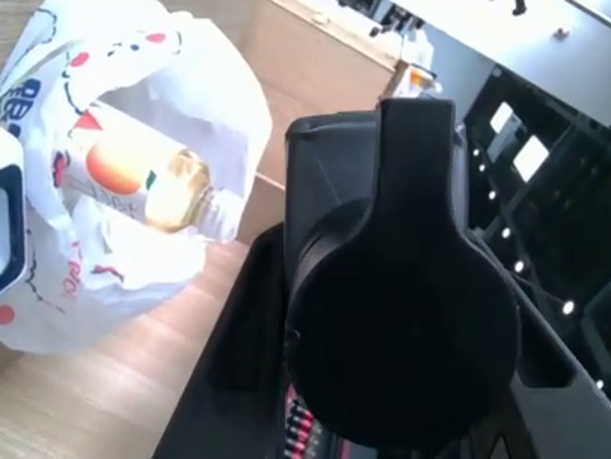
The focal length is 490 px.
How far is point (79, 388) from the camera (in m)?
0.58
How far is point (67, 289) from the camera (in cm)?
36.7
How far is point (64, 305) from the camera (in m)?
0.39
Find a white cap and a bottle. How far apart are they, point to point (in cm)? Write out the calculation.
White cap: at (221, 216), depth ~ 35.8 cm
Bottle: at (133, 169), depth ~ 33.9 cm
Gap across the image ~ 6.4 cm
Depth gap = 35.8 - 33.9 = 1.9 cm
Total distance = sqrt(gap across the image**2 + depth gap**2) = sqrt(6.4**2 + 1.9**2) = 6.7 cm
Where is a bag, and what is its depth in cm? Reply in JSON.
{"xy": [109, 50], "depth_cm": 31.7}
